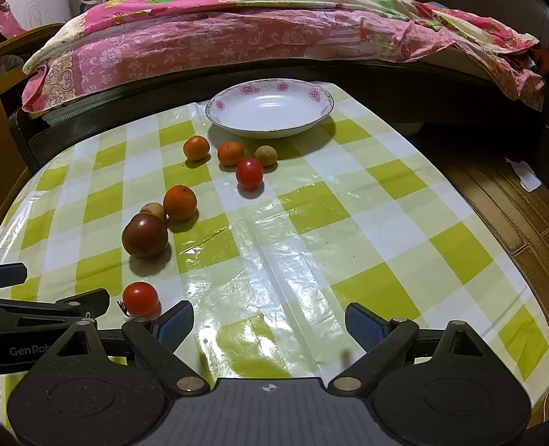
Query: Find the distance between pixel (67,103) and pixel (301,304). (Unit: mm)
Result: 536
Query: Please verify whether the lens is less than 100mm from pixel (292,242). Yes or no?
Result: no
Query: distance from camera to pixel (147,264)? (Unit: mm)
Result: 222
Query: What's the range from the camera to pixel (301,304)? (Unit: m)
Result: 0.194
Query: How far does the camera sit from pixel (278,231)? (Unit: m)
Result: 0.243
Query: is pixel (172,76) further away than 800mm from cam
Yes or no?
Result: no
